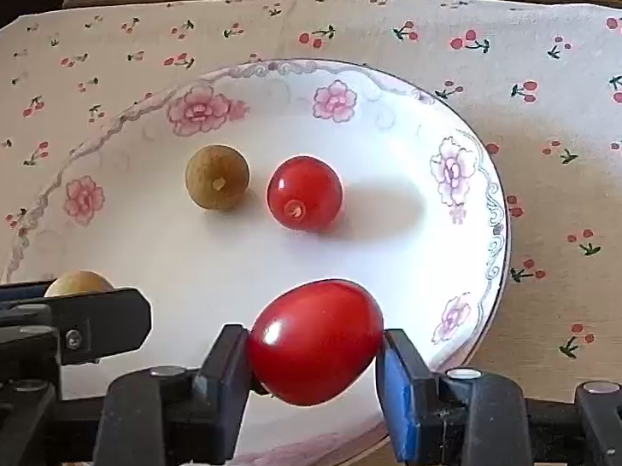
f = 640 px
Planning a pinch grasp: is the tomato at 315,339 narrower than the 2 centimetres finger gap? no
What distance separates the plate from the camera? It's 23.2 centimetres away.
How far is the tomato at 315,339 from me, looking through this camera? The tomato at 315,339 sits about 13.3 centimetres away.
